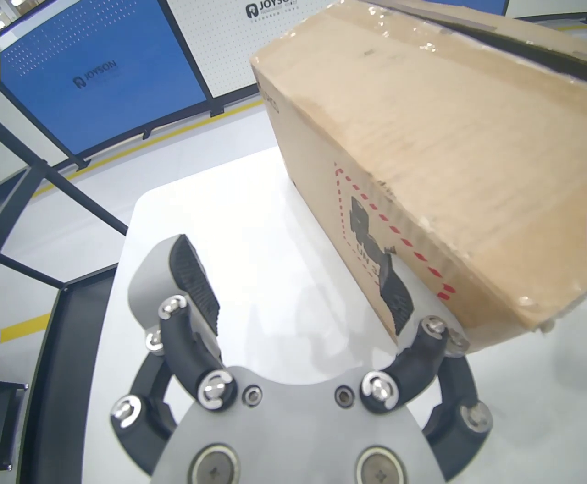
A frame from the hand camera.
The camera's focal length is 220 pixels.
Operator: Between the point at 99,442 and the point at 127,142, which is further from where the shot was taken?
Robot: point at 127,142
Operator: Estimate the camera's range to the point at 371,98. I need it in m. Leave out the unit.
Robot: 0.124
Operator: Work out how far the point at 232,5 is from the camera's viewpoint. I need it in m. Leave out the unit.
Robot: 1.448
